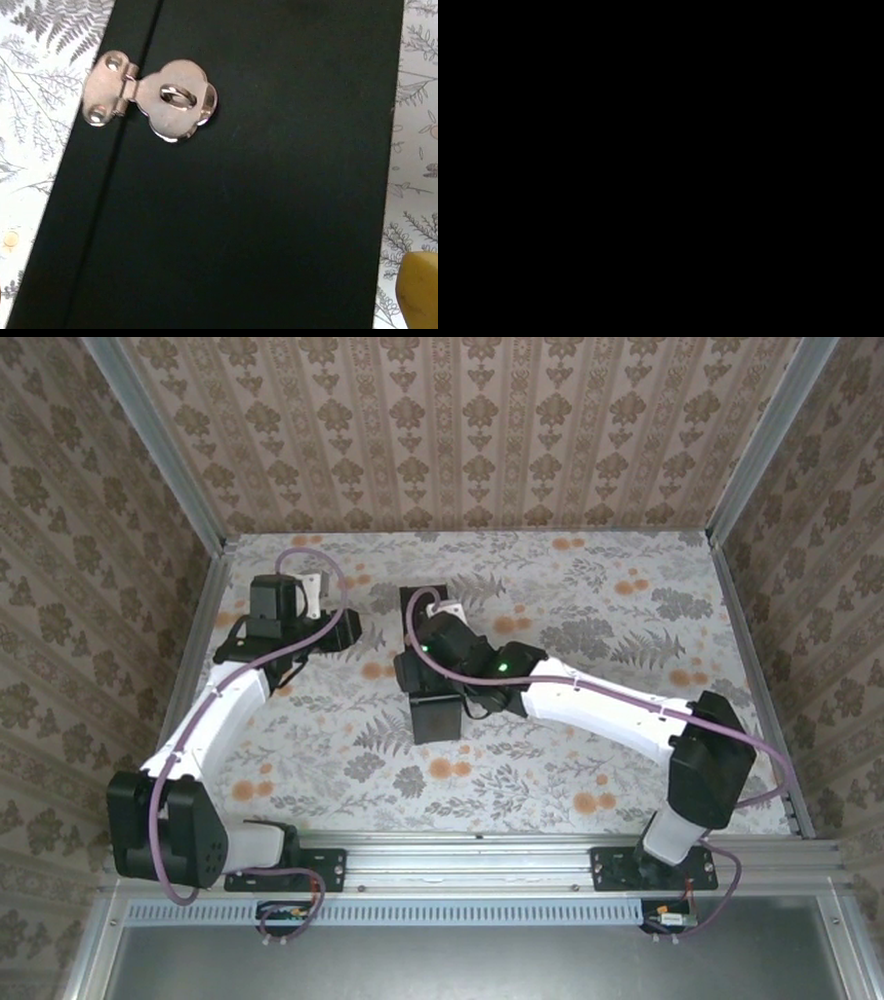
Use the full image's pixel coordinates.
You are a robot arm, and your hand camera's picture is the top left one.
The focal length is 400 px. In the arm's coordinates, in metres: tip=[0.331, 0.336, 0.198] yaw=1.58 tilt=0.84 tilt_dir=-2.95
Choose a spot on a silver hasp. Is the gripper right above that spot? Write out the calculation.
Silver hasp: pixel (154, 95)
Going straight down, the gripper lands at: (203, 274)
Offset right in the image ≈ -0.011 m
Offset up in the image ≈ 0.047 m
Image right, in the arm's axes = (cos(yaw), sin(yaw)) = (cos(1.58), sin(1.58)) = (-0.009, 1.000)
Image up, in the arm's axes = (-sin(yaw), cos(yaw)) = (-1.000, -0.009)
Move = offset right × image right + offset up × image up = -0.011 × (-0.009, 1.000) + 0.047 × (-1.000, -0.009) = (-0.047, -0.011) m
New position = tip + move = (0.331, 0.336) + (-0.047, -0.011) = (0.284, 0.325) m
Length of the move = √((-0.047)² + (-0.011)²) = 0.048 m
Lined up (within 0.02 m)? 0.048 ≥ 0.02, so no
